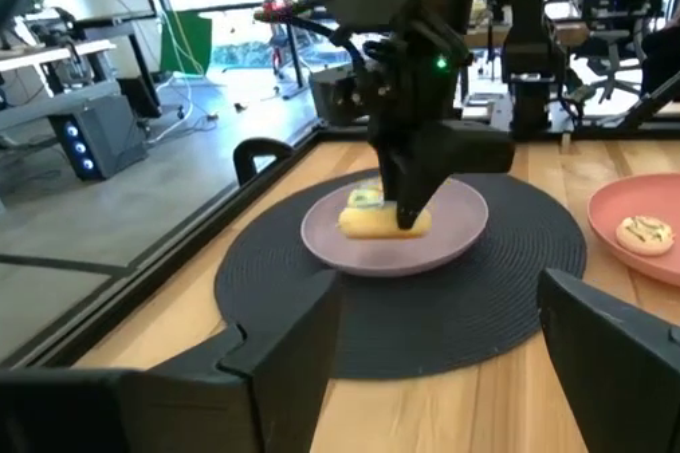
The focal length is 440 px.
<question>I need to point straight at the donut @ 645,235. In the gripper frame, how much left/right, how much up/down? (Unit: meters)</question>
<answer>0.213 meters right; 0.096 meters down</answer>
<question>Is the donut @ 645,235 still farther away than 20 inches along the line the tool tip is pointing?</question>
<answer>no</answer>
